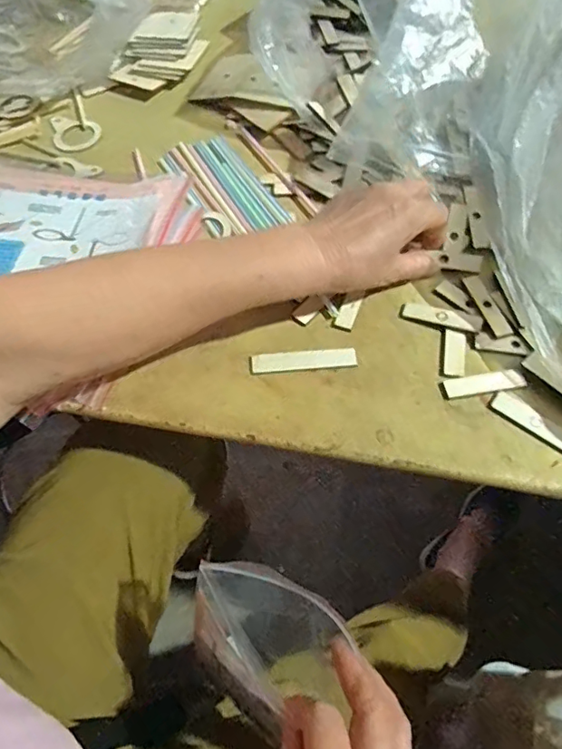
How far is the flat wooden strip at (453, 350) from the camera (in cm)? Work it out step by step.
Edge pixels: (455, 330), (453, 377)
Real size ~ 3.6 cm
Size in pixels = sqrt((455 - 453)**2 + (377 - 330)**2) = 47 px
Focal length ~ 520 px
Depth = focal length * real size / size in pixels = 520 * 3.6 / 47 = 39.8 cm
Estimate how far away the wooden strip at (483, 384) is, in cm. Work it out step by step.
Edge pixels: (441, 391), (524, 378)
Real size ~ 6.2 cm
Size in pixels = sqrt((524 - 441)**2 + (391 - 378)**2) = 84 px
Depth = focal length * real size / size in pixels = 520 * 6.2 / 84 = 38.4 cm
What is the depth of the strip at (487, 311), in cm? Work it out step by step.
Edge pixels: (467, 276), (506, 336)
Real size ~ 5.7 cm
Size in pixels = sqrt((506 - 467)**2 + (336 - 276)**2) = 72 px
Depth = focal length * real size / size in pixels = 520 * 5.7 / 72 = 41.2 cm
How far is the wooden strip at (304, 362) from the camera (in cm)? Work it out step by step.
Edge pixels: (249, 365), (356, 356)
Real size ~ 8.2 cm
Size in pixels = sqrt((356 - 249)**2 + (365 - 356)**2) = 107 px
Depth = focal length * real size / size in pixels = 520 * 8.2 / 107 = 39.9 cm
